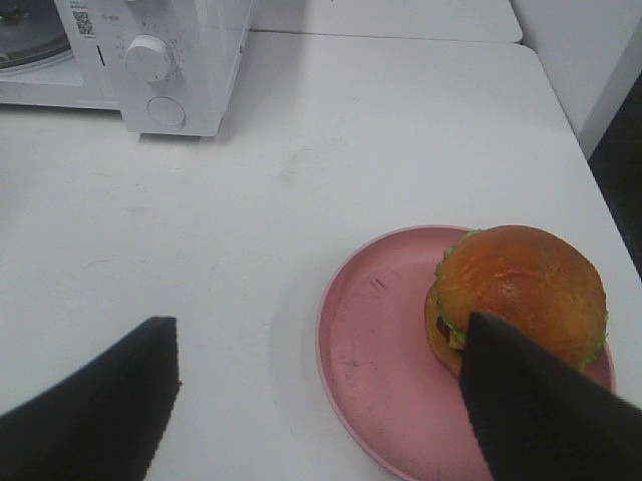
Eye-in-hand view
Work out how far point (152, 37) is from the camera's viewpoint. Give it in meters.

0.433 metres

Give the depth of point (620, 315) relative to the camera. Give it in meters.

0.410 metres

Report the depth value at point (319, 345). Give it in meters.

0.351 metres

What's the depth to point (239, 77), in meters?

0.616 metres

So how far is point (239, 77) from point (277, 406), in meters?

0.410 metres

